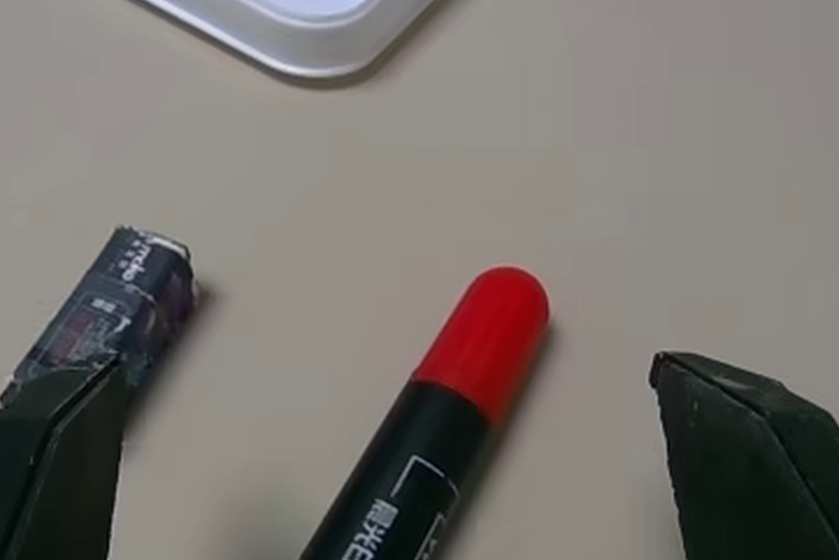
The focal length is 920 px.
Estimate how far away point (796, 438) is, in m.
0.09
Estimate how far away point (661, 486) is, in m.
0.17
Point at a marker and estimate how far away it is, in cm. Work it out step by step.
Position in the image: (391, 521)
Edges: (345, 483), (438, 539)
Size in the image = sqrt((438 - 345)**2 + (539 - 483)**2) = 109 px
Physical size ~ 1.8 cm
Distance = focal length * physical size / size in the image = 920 * 1.8 / 109 = 15.2 cm
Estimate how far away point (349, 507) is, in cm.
14.8
